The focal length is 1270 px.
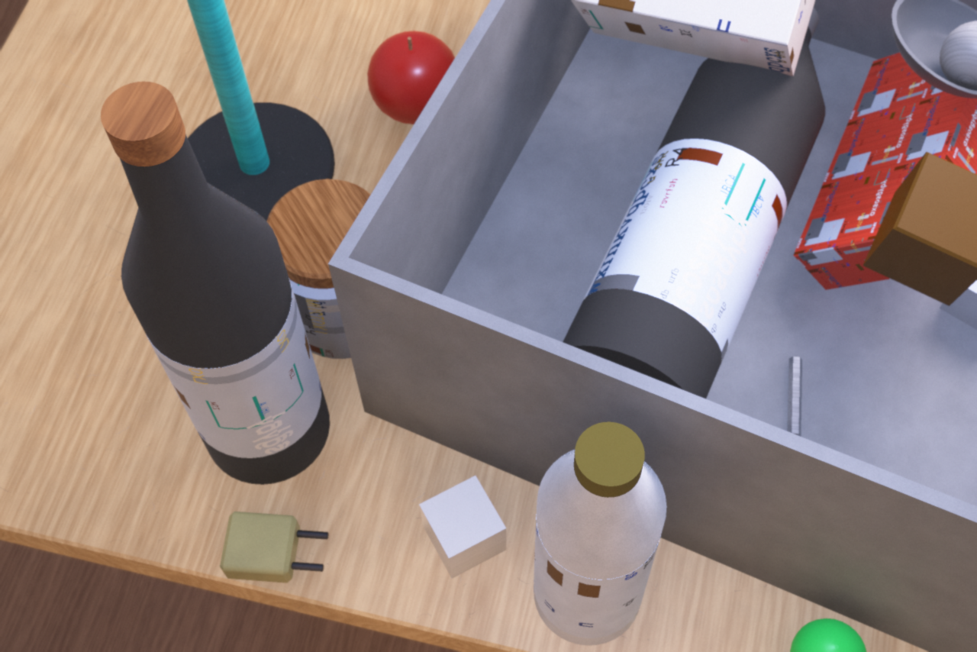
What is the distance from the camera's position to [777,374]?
0.78 m

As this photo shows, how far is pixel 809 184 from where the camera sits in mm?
845

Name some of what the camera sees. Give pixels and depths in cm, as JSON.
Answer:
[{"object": "bowl", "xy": [928, 37], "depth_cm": 77.5}]

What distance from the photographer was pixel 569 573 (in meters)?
0.60

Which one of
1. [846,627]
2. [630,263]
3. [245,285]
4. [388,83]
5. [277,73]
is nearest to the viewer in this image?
[245,285]

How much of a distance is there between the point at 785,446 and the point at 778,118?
0.27 meters

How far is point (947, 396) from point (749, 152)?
191 millimetres

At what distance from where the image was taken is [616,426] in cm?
55.1

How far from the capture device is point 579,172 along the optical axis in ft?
2.80

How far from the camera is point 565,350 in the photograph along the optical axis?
0.60 m

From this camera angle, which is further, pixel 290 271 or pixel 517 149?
pixel 517 149

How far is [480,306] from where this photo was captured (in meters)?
0.80

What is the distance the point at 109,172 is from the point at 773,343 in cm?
45.6

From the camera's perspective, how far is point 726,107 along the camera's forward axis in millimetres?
768

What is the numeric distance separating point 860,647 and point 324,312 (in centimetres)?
34.5

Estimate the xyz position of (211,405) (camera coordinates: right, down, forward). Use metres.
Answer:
(-0.144, 0.041, 0.658)

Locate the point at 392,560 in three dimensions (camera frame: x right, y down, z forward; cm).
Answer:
(-5.5, 13.4, 72.6)

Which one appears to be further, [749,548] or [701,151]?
[701,151]
